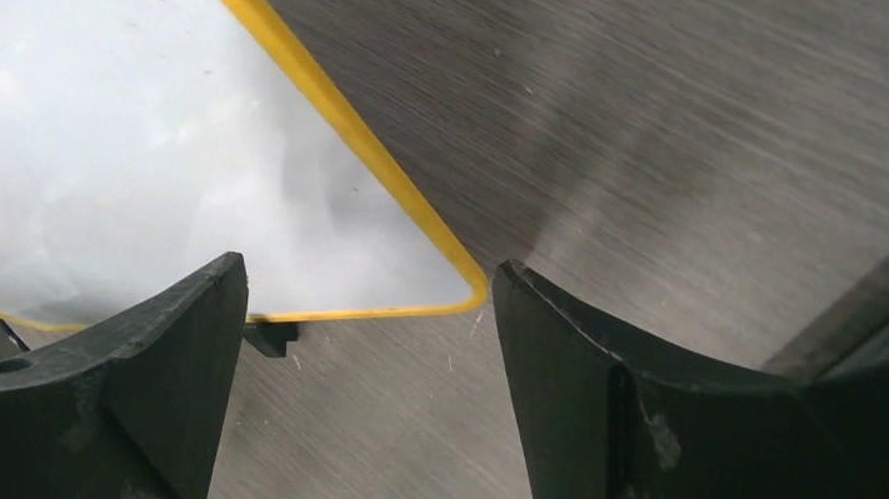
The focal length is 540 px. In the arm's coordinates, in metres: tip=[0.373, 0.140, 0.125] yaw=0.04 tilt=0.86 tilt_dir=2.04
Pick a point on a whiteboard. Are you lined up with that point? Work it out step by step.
Whiteboard: pixel (96, 145)
Going straight down, the gripper lands at: (423, 245)
Error right in the image ≈ -0.082 m
Error up in the image ≈ 0.034 m
Image right, in the arm's axes = (cos(yaw), sin(yaw)) = (cos(0.04), sin(0.04)) = (0.999, 0.040)
Image up, in the arm's axes = (-sin(yaw), cos(yaw)) = (-0.040, 0.999)
Move = error right × image right + error up × image up = -0.082 × (0.999, 0.040) + 0.034 × (-0.040, 0.999) = (-0.083, 0.031) m
New position = tip + move = (0.373, 0.140) + (-0.083, 0.031) = (0.290, 0.171) m
Length of the move = √((-0.083)² + 0.031²) = 0.089 m
Lined up (within 0.02 m)? 0.089 ≥ 0.02, so no
